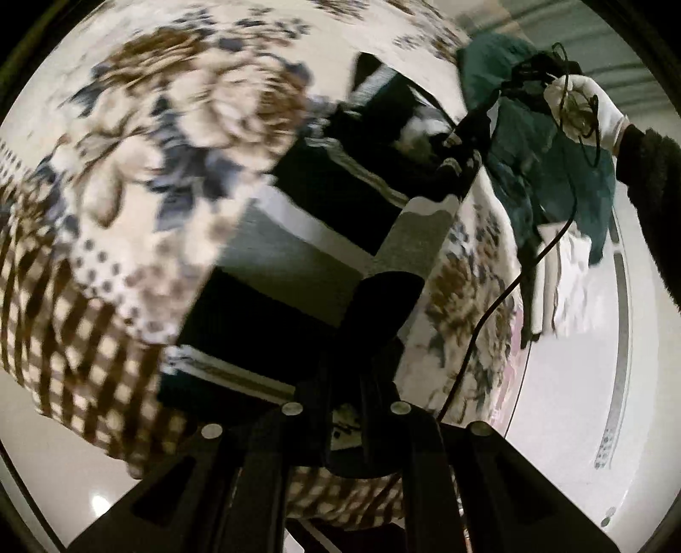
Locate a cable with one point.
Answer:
[485,317]

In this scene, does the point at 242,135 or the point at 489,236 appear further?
the point at 489,236

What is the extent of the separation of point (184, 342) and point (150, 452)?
0.113 m

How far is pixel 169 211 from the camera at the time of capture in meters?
0.186

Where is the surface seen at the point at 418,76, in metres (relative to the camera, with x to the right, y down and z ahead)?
(0.181, -0.499, 0.429)

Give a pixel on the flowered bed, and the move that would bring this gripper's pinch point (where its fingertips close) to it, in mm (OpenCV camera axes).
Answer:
[179, 127], offset (-158, -199, 54)

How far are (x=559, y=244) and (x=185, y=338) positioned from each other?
2.688 ft

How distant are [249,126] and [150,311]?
0.208 metres

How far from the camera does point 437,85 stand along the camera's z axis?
0.459 m

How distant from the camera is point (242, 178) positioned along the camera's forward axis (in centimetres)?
22.4

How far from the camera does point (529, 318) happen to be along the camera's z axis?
0.565 meters

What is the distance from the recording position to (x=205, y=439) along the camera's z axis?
0.065 metres

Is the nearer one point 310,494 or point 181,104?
point 181,104

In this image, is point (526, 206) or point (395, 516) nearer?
point (395, 516)

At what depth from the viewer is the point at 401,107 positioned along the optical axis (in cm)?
34.4

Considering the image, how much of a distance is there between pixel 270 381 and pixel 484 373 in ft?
1.318

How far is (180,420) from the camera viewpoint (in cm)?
17.9

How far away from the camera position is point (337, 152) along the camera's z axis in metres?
0.278

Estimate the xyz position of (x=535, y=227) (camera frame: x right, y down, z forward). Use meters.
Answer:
(0.519, -0.176, 0.540)
